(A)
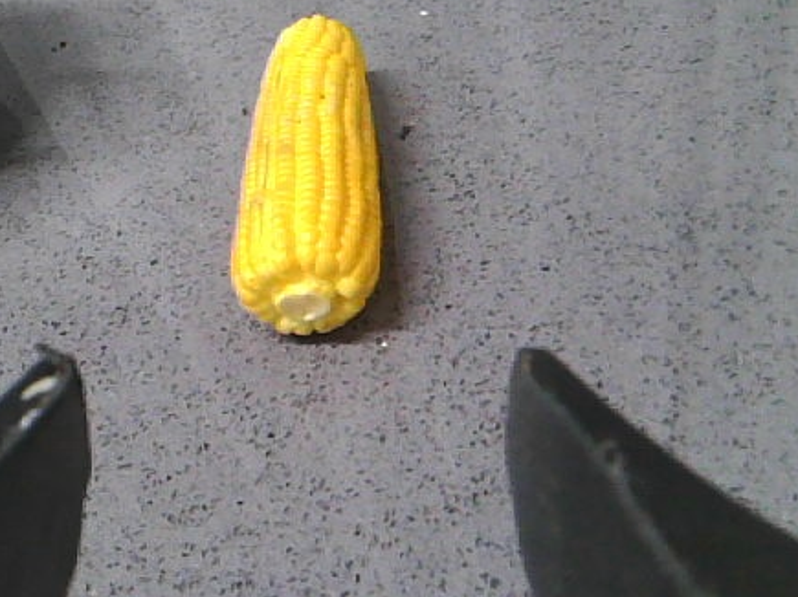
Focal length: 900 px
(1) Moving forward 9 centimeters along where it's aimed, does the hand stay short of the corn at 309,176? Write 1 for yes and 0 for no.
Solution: 1
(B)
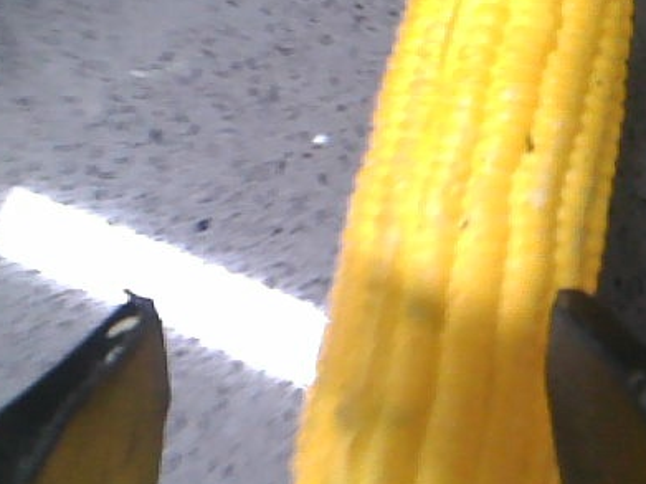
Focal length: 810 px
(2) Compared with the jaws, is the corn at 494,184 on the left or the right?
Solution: right
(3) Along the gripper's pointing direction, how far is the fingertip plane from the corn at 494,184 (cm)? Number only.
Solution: 4.1
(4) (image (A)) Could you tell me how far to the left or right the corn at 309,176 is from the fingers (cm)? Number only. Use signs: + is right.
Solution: 0.7
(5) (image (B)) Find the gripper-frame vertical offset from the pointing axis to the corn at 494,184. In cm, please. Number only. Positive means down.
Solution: -0.8
